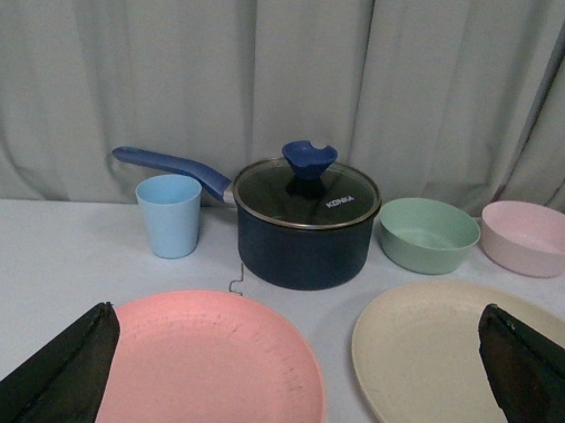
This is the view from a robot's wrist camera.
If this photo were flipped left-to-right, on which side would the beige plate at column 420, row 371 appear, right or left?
left
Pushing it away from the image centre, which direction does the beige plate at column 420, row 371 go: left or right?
right
